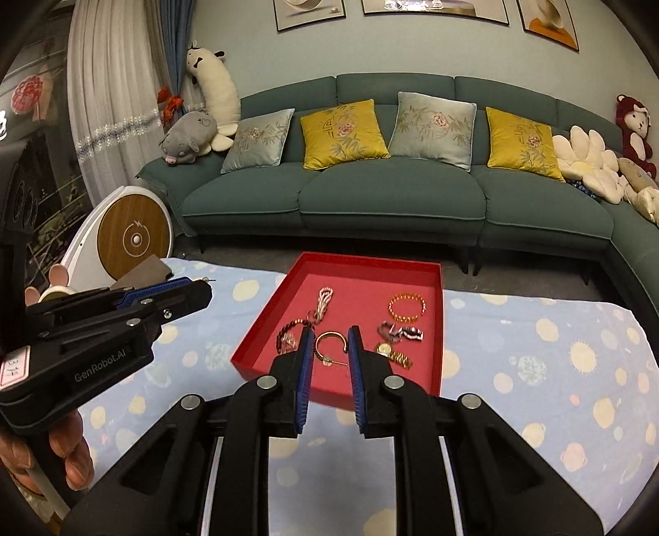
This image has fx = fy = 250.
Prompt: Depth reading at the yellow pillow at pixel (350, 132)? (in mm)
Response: 1112

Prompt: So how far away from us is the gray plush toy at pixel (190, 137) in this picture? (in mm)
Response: 1089

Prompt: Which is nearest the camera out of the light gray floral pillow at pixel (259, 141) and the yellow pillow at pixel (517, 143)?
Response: yellow pillow

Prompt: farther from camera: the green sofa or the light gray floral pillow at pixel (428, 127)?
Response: light gray floral pillow

